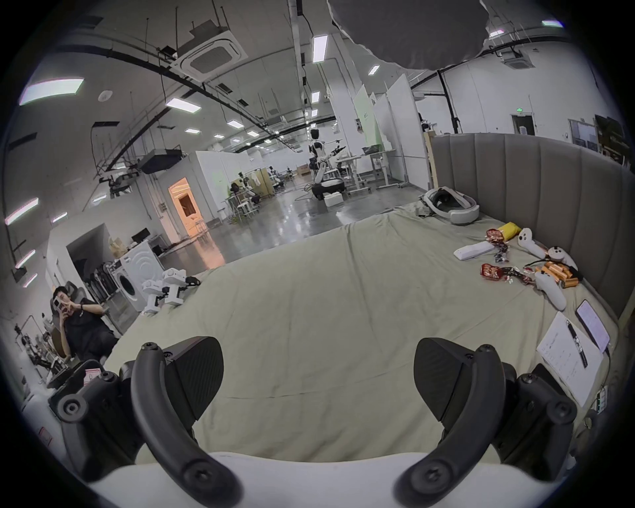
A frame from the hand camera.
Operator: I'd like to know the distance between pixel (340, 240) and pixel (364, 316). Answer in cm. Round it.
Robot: Approximately 46 centimeters.
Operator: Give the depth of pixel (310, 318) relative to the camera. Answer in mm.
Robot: It's roughly 475 millimeters from the lens.
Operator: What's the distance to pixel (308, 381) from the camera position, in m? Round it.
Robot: It's about 0.32 meters away.
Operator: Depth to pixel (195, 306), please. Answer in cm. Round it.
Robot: 71 centimeters.
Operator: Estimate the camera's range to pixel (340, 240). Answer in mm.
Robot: Maybe 833 millimeters.
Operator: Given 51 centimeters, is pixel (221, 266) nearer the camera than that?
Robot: Nope.
